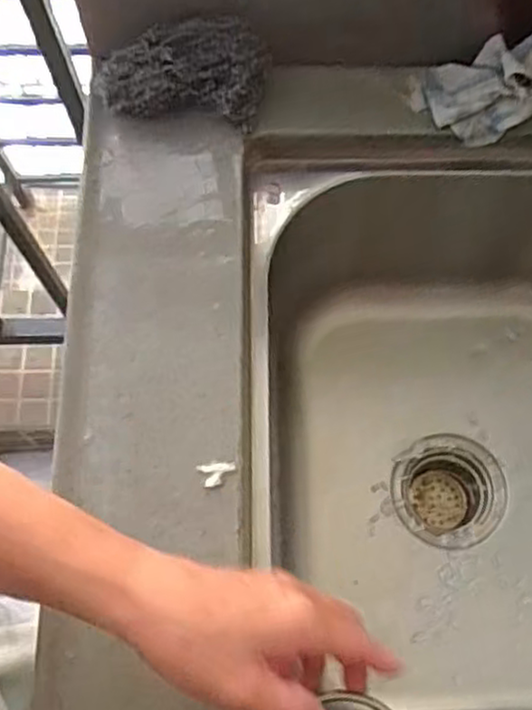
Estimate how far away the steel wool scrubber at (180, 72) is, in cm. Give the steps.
Endpoints: (97, 68), (266, 82)
Real size ~ 12.1 cm
Size in pixels = sqrt((266 - 97)**2 + (82 - 68)**2) = 170 px
Focal length ~ 710 px
Distance from the camera = focal length * real size / size in pixels = 710 * 12.1 / 170 = 50.5 cm
